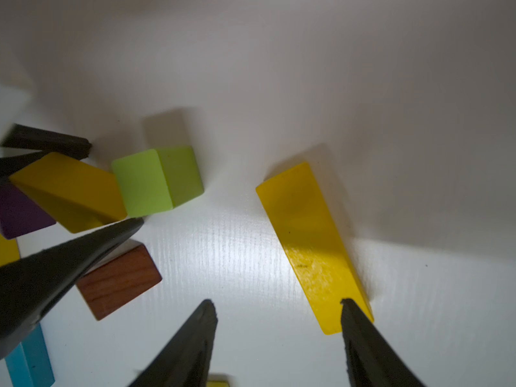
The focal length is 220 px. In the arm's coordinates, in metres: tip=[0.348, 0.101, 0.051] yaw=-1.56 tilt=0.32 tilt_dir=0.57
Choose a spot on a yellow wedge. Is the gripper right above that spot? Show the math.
Yellow wedge: at (311, 241)
Going straight down, the gripper lands at: (287, 260)
Error right in the picture ≈ 0.014 m
Error up in the picture ≈ 0.021 m
Picture right, in the arm's axes = (cos(yaw), sin(yaw)) = (cos(-1.56), sin(-1.56)) = (0.011, -1.000)
Picture up, in the arm's axes = (-sin(yaw), cos(yaw)) = (1.000, 0.011)
Move = error right * picture right + error up * picture up = 0.014 * (0.011, -1.000) + 0.021 * (1.000, 0.011) = (0.021, -0.014) m
Target = tip + move = (0.348, 0.101) + (0.021, -0.014) = (0.369, 0.087) m
Distance to move = sqrt(0.021^2 + (-0.014)^2) = 0.025 m
Lined up (within 0.02 m)? 0.025 >= 0.02, so no
